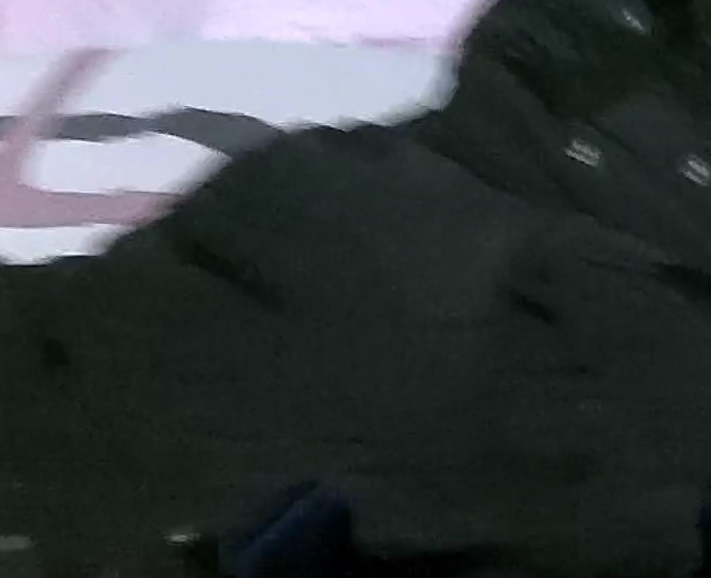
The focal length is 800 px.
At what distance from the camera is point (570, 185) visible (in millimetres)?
248

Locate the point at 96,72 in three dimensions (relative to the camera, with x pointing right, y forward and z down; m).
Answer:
(-0.139, 0.391, -0.111)

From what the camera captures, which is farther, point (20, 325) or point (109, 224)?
point (109, 224)

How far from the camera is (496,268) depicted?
0.211 meters

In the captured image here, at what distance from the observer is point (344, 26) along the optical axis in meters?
0.508

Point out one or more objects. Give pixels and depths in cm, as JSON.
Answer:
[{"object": "large black puffer jacket", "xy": [564, 319], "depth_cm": 19.6}]

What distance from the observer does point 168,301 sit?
0.219 metres

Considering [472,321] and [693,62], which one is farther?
[693,62]

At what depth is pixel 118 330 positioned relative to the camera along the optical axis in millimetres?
213

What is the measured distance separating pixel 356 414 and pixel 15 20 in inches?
31.76

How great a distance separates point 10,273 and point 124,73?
18.8 centimetres

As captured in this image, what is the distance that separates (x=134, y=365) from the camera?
7.96 inches

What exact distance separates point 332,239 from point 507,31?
0.159m

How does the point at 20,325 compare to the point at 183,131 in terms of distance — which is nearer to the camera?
the point at 20,325

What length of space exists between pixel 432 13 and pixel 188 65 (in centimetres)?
20.0

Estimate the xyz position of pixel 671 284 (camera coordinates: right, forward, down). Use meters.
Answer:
(0.085, 0.204, -0.001)

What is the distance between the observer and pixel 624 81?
29.7cm

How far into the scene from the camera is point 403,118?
0.278 metres
